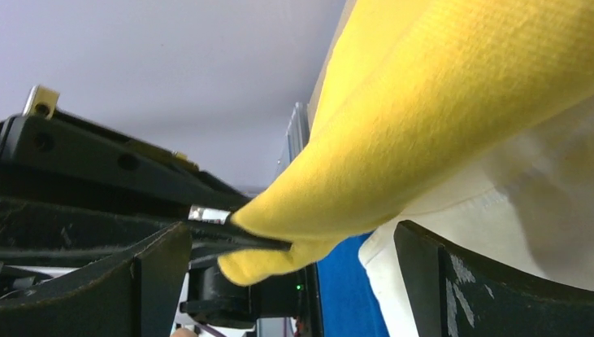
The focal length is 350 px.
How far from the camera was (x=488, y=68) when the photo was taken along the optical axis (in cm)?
8.4

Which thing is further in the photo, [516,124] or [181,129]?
[181,129]

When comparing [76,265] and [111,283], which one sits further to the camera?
[76,265]

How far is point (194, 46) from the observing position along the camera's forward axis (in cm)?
47.8

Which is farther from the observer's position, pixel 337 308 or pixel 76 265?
pixel 337 308

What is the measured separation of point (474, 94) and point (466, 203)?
0.104m

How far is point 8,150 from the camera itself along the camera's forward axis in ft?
0.478

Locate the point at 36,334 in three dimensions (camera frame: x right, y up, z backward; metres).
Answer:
(-0.047, -0.030, -0.062)

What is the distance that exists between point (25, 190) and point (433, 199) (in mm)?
196

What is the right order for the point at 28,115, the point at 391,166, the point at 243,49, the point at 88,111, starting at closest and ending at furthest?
1. the point at 391,166
2. the point at 28,115
3. the point at 243,49
4. the point at 88,111

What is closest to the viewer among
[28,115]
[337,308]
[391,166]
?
[391,166]

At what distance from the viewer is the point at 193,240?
0.169 metres

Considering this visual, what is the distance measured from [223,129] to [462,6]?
559mm

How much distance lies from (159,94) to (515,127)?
536mm

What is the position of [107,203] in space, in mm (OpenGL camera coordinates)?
(-88, -16, -163)

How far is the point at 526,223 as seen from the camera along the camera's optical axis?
0.142 metres

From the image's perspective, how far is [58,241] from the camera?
5.80 inches

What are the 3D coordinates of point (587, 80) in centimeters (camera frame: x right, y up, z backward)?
(6.7, 2.0, -8.0)

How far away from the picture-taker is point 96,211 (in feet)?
0.515

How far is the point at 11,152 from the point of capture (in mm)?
145

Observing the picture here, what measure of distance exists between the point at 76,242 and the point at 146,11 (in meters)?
0.375

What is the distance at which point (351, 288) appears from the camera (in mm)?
317

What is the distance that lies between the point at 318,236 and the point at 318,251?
0.032 metres
